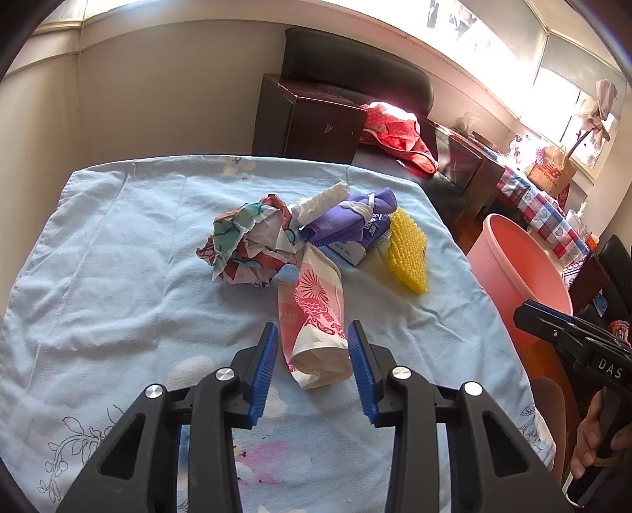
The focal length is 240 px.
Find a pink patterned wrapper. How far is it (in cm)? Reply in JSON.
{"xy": [310, 305], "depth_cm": 14.7}
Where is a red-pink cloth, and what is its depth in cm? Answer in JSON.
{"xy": [391, 127], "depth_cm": 79.3}
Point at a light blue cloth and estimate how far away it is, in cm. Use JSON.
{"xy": [115, 305], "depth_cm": 13.8}
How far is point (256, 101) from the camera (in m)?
0.94
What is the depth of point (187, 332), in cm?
14.4
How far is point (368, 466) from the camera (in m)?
0.11
